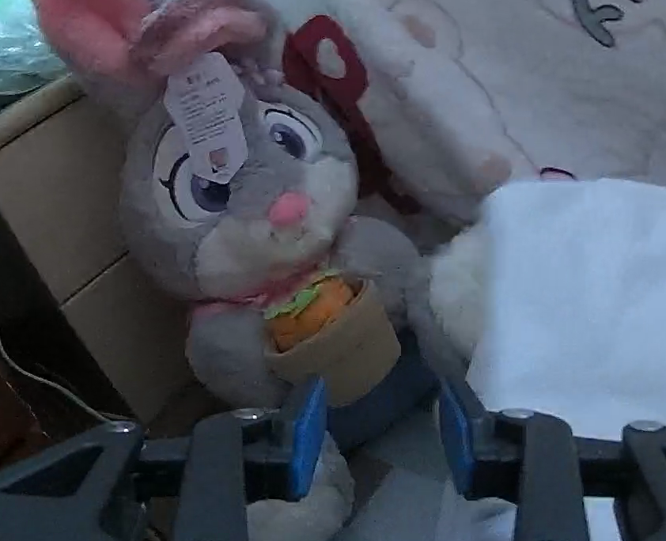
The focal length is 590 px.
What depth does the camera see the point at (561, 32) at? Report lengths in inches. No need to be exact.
15 in
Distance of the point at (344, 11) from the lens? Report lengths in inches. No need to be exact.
19 in
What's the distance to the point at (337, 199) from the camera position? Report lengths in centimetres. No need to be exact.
45 cm
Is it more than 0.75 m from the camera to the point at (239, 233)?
no
